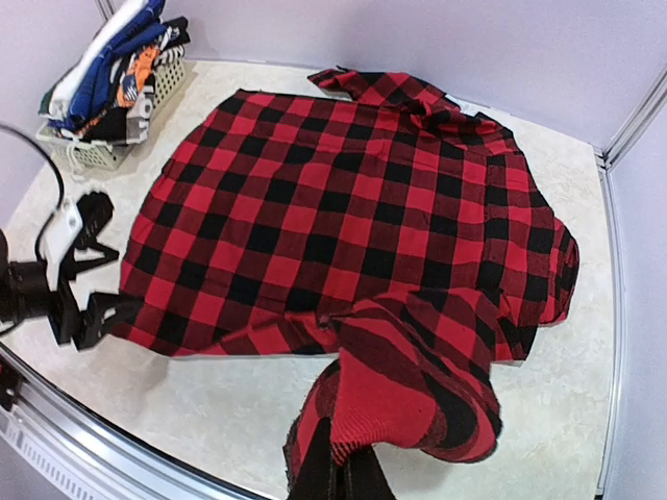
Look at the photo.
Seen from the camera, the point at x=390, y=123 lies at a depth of 23 inches.
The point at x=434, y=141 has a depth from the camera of 22 inches.
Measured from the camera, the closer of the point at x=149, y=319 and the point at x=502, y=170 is the point at x=149, y=319.
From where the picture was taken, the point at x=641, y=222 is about 18 inches away.
